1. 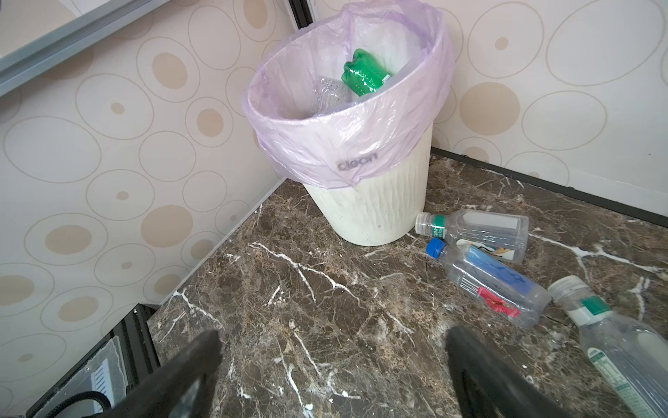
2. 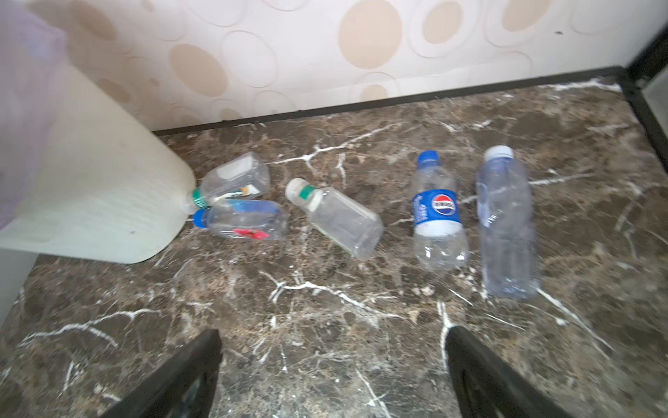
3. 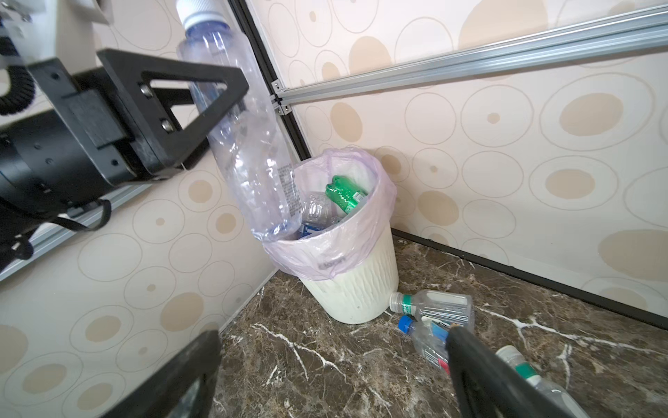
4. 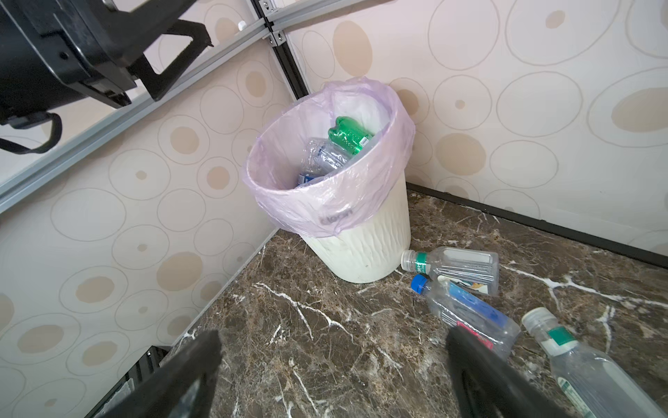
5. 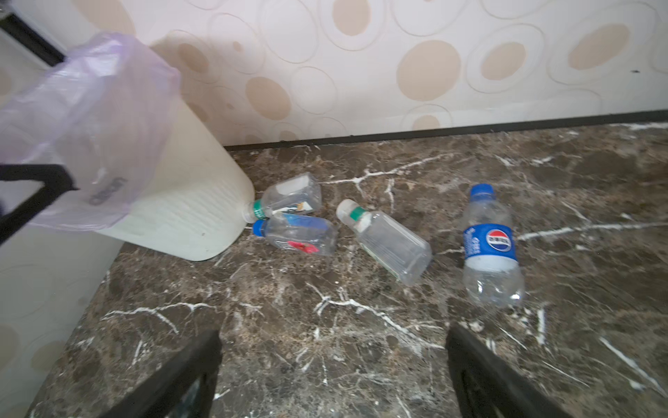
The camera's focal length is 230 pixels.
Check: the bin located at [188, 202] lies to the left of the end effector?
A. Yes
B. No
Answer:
A.
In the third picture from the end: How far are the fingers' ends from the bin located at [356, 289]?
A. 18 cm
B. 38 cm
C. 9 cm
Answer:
B.
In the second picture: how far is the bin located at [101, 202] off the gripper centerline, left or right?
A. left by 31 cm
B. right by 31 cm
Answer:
A.
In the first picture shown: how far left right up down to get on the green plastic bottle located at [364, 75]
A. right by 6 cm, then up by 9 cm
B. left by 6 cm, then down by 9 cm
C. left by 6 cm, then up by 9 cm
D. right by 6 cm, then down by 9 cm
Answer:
A.
